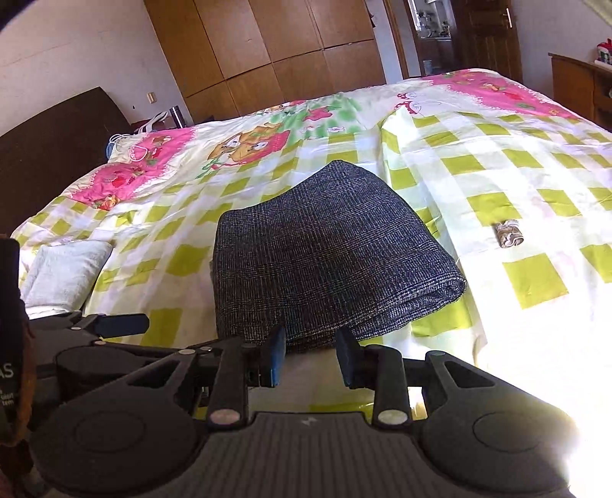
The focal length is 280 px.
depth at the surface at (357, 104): 77.1 centimetres.
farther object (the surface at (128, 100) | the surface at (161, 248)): The surface at (128, 100).
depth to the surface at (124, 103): 133.6 centimetres.
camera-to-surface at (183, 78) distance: 187.6 centimetres.
